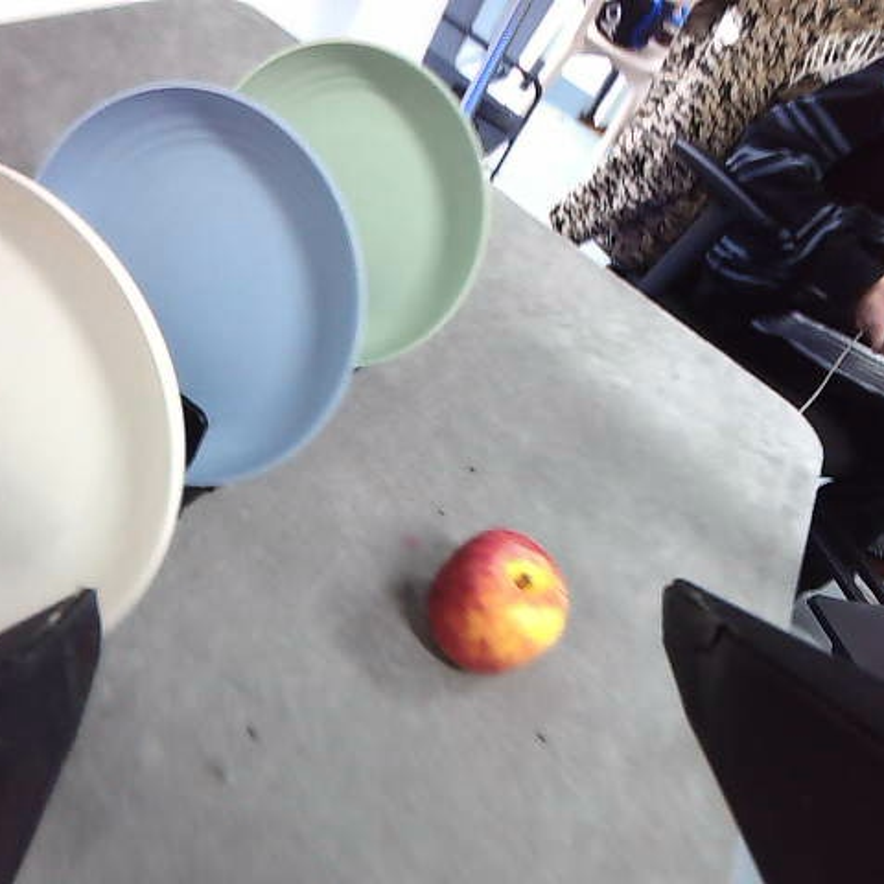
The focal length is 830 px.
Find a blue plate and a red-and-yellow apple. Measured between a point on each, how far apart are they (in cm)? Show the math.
Blue plate: pixel (220, 212), depth: about 43.7 cm
Red-and-yellow apple: pixel (500, 603), depth: about 43.8 cm
Offset in the image plane: about 25.1 cm
Depth offset = 43.8 - 43.7 = 0.1 cm
Straight-line distance = sqrt(offset in the image plane^2 + depth offset^2) = sqrt(25.1^2 + 0.1^2) = 25.1 cm
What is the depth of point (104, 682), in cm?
39.2
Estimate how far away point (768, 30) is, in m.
1.471
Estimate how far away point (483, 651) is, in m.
0.443
